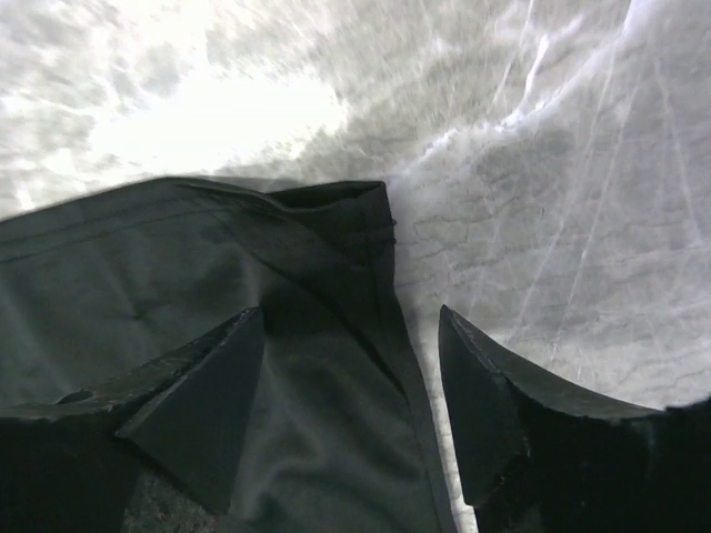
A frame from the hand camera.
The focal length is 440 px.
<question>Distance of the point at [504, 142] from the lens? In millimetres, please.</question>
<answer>About 127 mm</answer>
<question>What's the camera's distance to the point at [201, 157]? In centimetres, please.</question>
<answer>About 14.2 cm</answer>
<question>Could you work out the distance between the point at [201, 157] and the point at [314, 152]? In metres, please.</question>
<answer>About 0.038 m</answer>
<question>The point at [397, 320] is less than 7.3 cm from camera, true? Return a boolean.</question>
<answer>False</answer>
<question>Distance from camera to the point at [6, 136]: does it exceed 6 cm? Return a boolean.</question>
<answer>True</answer>
